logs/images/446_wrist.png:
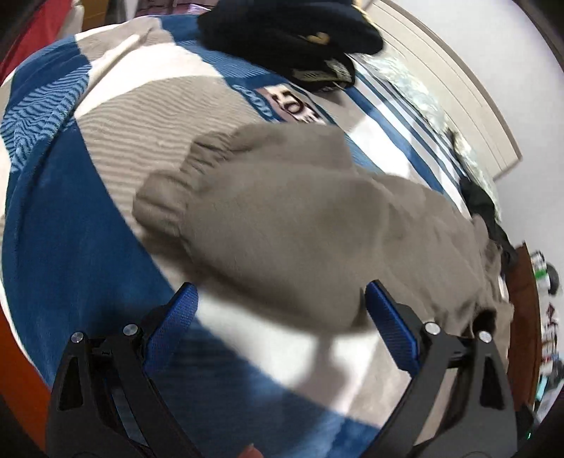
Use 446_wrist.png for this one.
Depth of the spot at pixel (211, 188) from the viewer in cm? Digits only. 11.3
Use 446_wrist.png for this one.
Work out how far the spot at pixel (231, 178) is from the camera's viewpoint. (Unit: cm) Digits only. 11.6
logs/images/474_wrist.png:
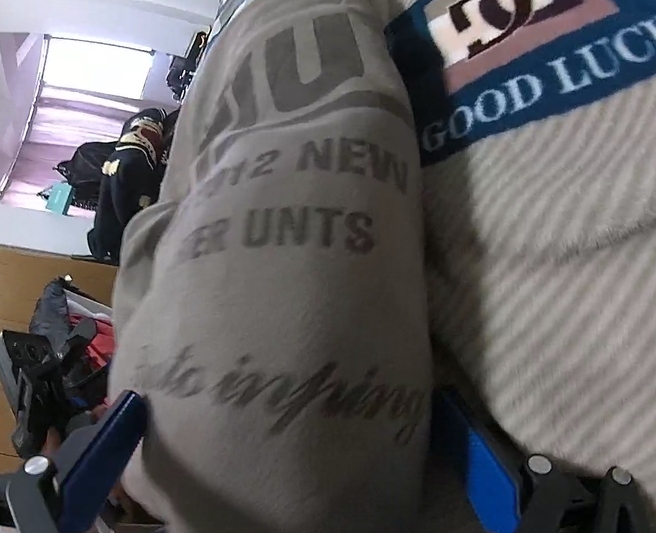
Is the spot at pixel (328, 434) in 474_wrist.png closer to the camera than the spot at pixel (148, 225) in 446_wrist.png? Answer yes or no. Yes.
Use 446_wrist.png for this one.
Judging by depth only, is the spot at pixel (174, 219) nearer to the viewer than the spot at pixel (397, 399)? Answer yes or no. Yes.
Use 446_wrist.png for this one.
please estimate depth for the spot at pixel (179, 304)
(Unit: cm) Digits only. 8.7
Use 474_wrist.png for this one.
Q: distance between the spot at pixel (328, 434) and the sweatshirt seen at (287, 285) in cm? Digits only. 3.9
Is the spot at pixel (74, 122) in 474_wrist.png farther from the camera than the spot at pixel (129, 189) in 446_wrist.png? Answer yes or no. Yes.
